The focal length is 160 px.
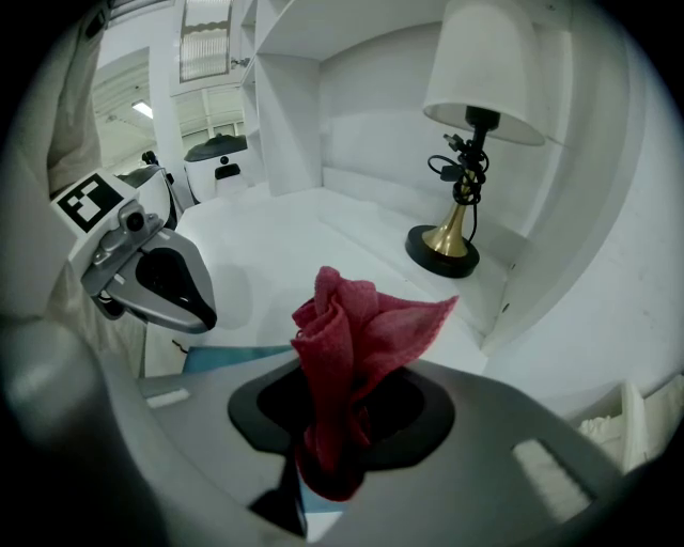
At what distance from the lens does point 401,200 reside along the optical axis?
1.304 feet

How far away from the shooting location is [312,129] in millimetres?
474

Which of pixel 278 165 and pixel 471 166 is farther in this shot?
pixel 278 165

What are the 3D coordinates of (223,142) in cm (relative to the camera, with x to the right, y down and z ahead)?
(-78.4, -83.7, 73.3)

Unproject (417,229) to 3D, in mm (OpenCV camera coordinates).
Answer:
(137, -79, 283)

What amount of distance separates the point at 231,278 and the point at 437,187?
467mm

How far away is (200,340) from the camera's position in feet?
0.498

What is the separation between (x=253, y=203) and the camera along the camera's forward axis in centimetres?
51.2

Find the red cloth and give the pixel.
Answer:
[359,332]

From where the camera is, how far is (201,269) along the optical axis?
0.413ft

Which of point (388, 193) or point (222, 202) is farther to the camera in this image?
point (222, 202)

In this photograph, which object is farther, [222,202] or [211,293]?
[222,202]

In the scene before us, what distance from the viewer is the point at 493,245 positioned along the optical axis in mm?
264

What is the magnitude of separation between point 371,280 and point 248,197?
2.123 feet

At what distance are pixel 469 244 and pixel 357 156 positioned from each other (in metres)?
0.434

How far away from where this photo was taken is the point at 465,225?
29.8 cm

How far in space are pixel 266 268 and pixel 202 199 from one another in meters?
1.156

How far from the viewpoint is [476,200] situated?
179 mm
